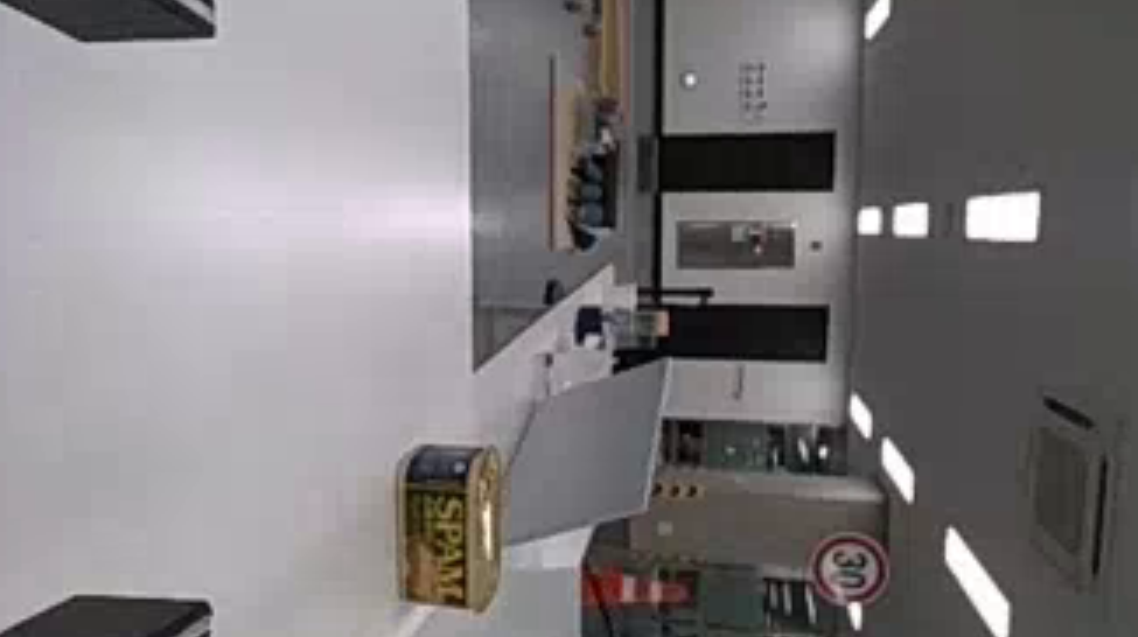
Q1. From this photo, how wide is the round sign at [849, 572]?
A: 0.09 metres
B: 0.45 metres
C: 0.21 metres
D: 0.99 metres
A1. B

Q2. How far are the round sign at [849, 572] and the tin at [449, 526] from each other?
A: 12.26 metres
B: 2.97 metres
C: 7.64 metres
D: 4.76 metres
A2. D

